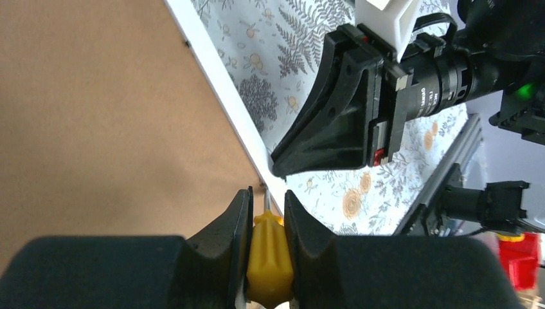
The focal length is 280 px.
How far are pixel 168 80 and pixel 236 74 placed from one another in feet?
0.24

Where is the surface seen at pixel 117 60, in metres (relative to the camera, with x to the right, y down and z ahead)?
(-0.099, -0.061, 0.173)

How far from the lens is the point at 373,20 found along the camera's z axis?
0.18 m

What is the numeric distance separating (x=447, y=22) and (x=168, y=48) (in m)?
0.20

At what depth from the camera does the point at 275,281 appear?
0.267 feet

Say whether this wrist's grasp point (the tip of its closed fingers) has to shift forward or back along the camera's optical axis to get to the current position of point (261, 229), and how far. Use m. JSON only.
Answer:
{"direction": "back", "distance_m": 0.044}

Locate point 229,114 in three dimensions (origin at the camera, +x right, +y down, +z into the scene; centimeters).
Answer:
(-3.5, -3.4, 21.9)

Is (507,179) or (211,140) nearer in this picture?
(211,140)

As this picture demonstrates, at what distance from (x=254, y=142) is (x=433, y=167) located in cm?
44.9

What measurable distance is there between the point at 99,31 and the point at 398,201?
0.45 metres

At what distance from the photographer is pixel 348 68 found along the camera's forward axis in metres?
0.18

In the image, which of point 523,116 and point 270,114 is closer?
point 523,116

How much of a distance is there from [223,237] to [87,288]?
51mm

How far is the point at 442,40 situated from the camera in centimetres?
19.8

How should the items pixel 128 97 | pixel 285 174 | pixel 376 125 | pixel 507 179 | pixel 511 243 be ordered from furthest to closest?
1. pixel 511 243
2. pixel 507 179
3. pixel 285 174
4. pixel 376 125
5. pixel 128 97

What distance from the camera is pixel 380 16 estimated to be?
16.9 centimetres

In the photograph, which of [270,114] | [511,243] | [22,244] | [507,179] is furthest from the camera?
[511,243]

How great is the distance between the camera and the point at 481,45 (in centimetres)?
18.3

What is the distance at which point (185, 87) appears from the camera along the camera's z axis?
19.9cm

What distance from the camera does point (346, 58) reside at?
0.582 feet

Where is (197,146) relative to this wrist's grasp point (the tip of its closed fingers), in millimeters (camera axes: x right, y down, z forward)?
(-54, -27, 56)

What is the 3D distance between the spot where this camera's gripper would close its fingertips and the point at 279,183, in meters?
0.10

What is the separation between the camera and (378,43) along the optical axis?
0.18 m

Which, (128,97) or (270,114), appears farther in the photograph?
(270,114)

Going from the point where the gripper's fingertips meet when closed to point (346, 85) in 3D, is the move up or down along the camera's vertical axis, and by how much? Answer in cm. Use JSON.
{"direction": "up", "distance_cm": 6.6}

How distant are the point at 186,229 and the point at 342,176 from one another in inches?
8.53

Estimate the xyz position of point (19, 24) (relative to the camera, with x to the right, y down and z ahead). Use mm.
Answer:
(-137, -72, 147)
